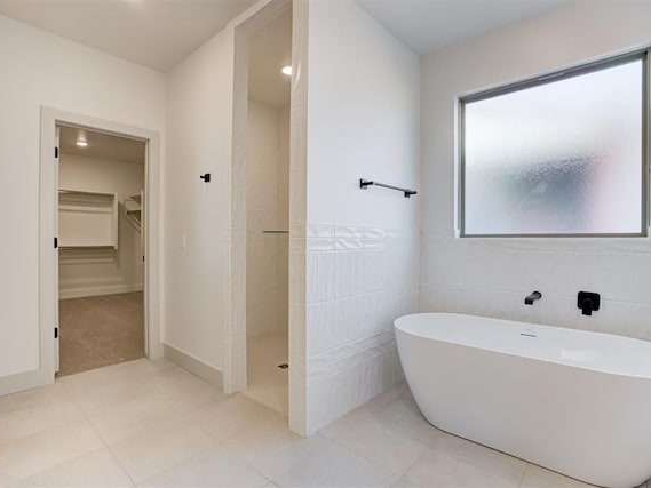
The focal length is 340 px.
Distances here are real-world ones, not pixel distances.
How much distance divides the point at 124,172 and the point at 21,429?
5417mm

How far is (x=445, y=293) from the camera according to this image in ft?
8.82

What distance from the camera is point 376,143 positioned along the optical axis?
2.34m

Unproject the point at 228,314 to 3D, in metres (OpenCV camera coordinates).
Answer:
(-0.70, 0.51, 2.39)

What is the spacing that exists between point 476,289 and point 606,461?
48.2 inches

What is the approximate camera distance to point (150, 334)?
2.99 meters

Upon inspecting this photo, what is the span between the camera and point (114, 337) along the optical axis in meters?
3.56

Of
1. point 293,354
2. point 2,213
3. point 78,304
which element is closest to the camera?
point 293,354

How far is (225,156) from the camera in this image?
2.41 m

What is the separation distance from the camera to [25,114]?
236cm

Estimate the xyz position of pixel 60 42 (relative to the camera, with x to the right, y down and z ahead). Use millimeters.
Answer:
(-2005, -1521, 2502)

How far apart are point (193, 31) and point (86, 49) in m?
0.94

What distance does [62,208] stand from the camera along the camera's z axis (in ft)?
18.8

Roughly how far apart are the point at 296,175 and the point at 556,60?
186cm

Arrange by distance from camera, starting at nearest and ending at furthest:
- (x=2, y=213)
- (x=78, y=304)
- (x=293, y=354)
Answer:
(x=293, y=354)
(x=2, y=213)
(x=78, y=304)

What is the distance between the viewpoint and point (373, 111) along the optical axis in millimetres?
2319

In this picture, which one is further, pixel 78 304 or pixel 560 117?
pixel 78 304

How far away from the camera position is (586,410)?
144 centimetres

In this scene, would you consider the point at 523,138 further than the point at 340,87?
Yes

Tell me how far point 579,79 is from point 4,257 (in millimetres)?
4039

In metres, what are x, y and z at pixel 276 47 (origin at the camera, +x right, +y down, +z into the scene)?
(-0.39, -1.54, 2.62)

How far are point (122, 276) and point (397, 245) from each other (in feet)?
20.0
